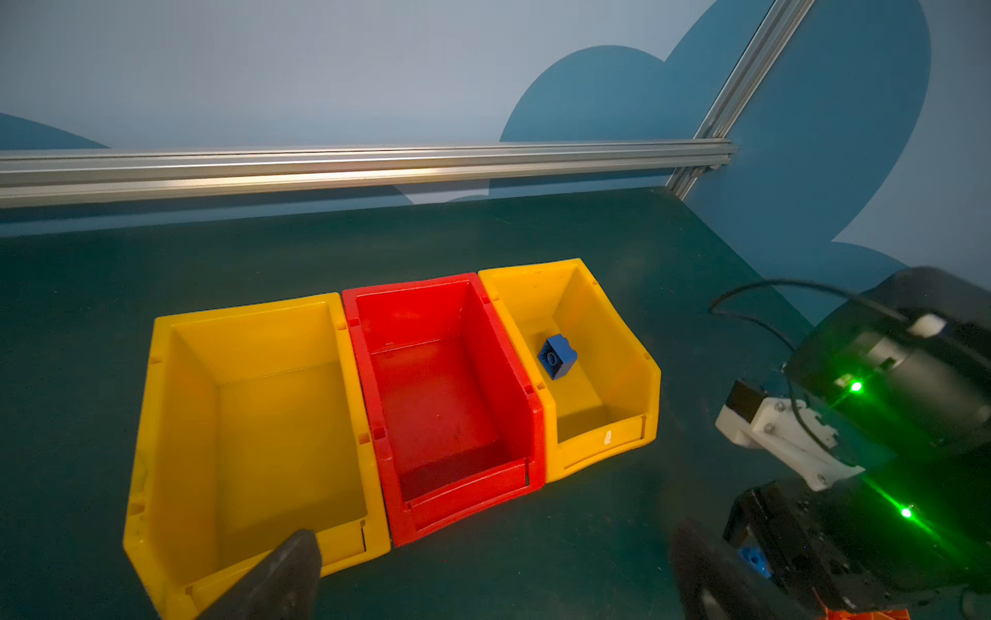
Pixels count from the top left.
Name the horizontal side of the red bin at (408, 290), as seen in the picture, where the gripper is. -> right
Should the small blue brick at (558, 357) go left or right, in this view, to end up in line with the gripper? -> left
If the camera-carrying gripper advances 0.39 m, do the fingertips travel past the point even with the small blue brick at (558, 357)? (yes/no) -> yes
